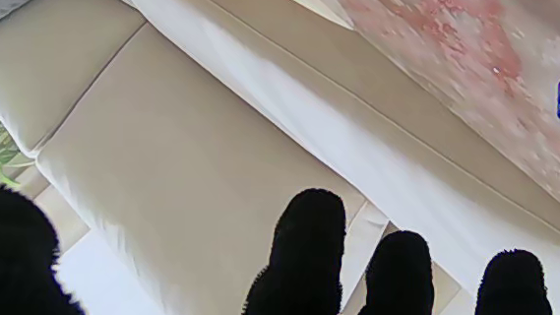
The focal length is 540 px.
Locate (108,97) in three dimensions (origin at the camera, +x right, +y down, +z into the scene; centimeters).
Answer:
(-20.8, -7.4, 70.2)

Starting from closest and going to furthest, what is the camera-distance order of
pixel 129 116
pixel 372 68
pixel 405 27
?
pixel 405 27 < pixel 372 68 < pixel 129 116

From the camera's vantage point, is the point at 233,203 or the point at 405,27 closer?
the point at 405,27

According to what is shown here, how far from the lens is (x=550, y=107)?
323mm

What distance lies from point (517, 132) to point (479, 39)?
0.338ft

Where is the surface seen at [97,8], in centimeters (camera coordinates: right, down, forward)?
(-24.0, -20.1, 76.4)

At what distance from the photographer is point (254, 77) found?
602 millimetres

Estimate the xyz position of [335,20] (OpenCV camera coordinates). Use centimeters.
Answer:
(6.2, -14.9, 58.1)

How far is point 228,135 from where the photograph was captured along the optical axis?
625 mm

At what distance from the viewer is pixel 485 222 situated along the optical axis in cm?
47.3

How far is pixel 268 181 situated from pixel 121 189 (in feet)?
0.606

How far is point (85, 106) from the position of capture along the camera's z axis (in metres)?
0.713

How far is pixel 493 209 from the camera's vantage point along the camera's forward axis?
0.474m

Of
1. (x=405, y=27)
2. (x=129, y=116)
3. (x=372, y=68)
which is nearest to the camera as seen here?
(x=405, y=27)

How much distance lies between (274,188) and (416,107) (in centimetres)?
17.5

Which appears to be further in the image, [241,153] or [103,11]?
[103,11]

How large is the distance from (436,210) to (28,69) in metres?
0.572

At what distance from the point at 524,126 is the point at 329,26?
0.279 m

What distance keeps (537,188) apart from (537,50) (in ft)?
0.714

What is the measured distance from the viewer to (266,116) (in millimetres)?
611

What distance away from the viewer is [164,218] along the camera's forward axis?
62.8 cm

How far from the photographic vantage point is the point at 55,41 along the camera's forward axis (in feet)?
2.506
